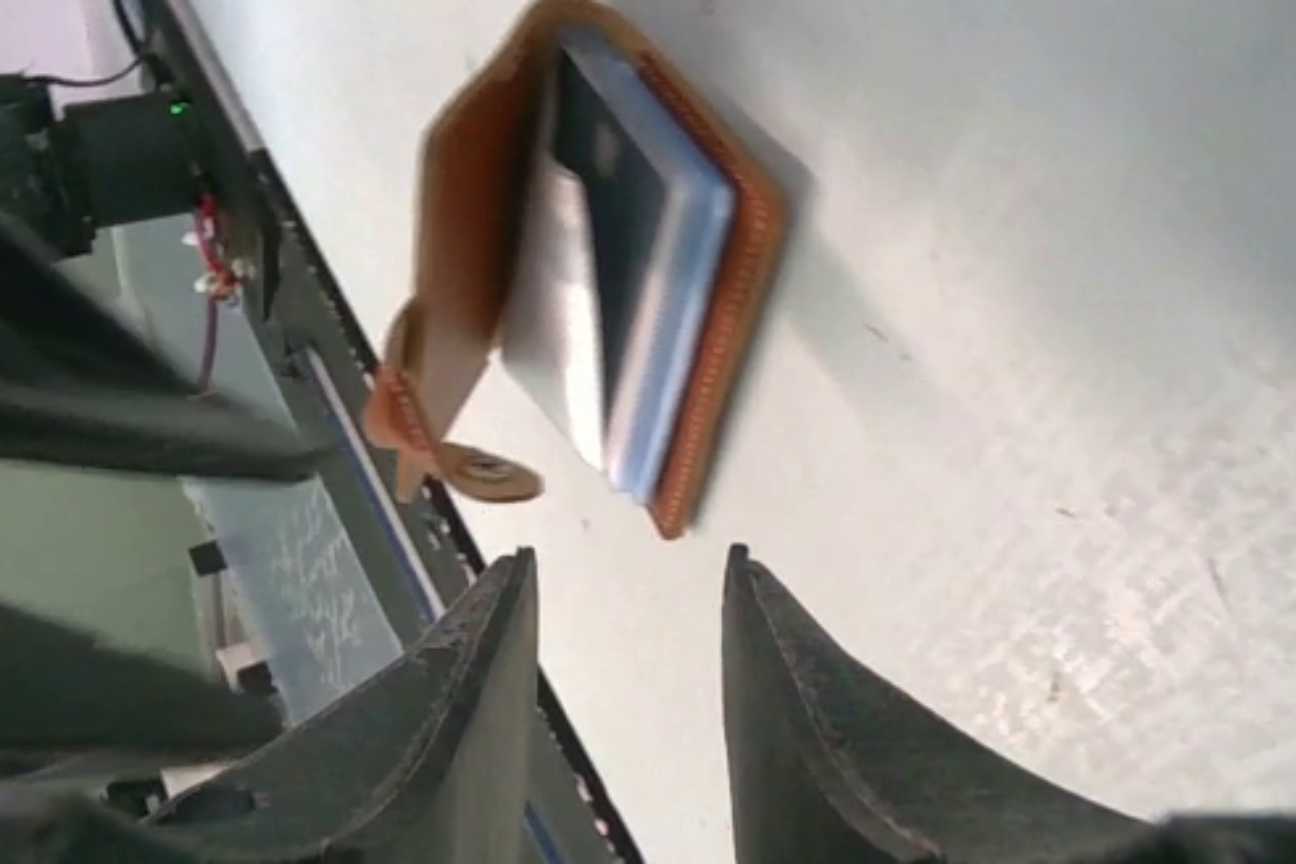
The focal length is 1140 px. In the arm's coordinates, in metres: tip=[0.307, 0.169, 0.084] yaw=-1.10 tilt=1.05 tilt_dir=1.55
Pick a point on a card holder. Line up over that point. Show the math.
Card holder: pixel (430, 317)
Where the gripper would land: (1019, 438)
Error right in the image ≈ -0.135 m
Error up in the image ≈ -0.012 m (measured parallel to the ground, though from here the point appears above the landing spot)
Image right, in the arm's axes = (cos(yaw), sin(yaw)) = (cos(-1.10), sin(-1.10)) = (0.454, -0.891)
Image up, in the arm's axes = (-sin(yaw), cos(yaw)) = (0.891, 0.454)
Move = error right × image right + error up × image up = -0.135 × (0.454, -0.891) + (-0.012) × (0.891, 0.454) = (-0.072, 0.115) m
New position = tip + move = (0.307, 0.169) + (-0.072, 0.115) = (0.235, 0.284) m
Distance to move = √((-0.072)² + 0.115²) = 0.136 m
Lined up already (within 0.02 m)? 0.136 ≥ 0.02, so no
